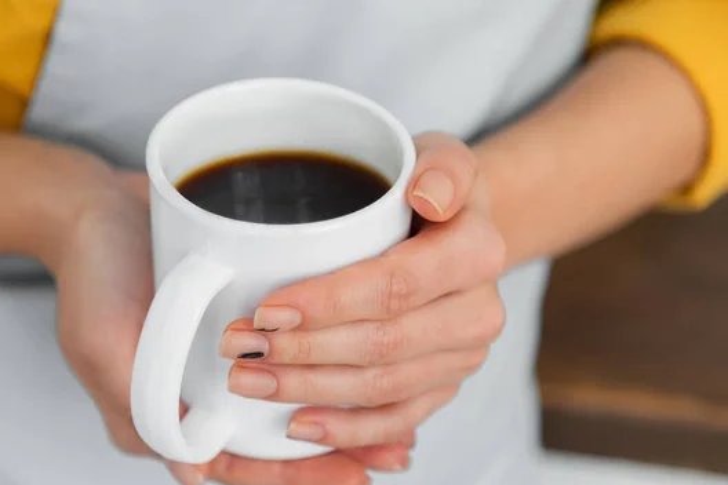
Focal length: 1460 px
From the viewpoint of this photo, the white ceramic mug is 43.6cm away.
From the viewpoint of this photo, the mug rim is 42.9cm away.
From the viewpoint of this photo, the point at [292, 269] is 44.3cm away.
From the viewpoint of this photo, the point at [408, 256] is 46.5cm away.
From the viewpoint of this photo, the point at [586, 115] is 59.2cm away.
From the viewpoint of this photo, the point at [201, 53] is 55.0cm away.
